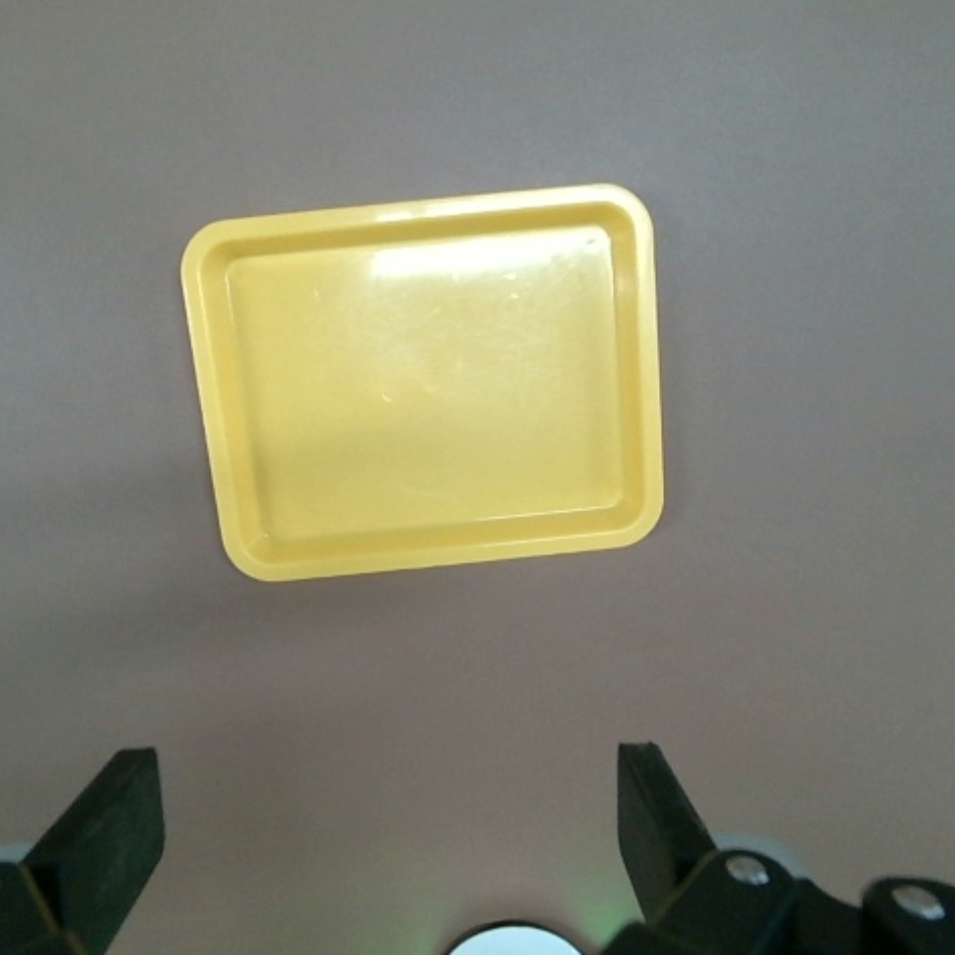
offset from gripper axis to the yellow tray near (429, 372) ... 6 mm to the right; 87 mm up
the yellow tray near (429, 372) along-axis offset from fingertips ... 436 mm
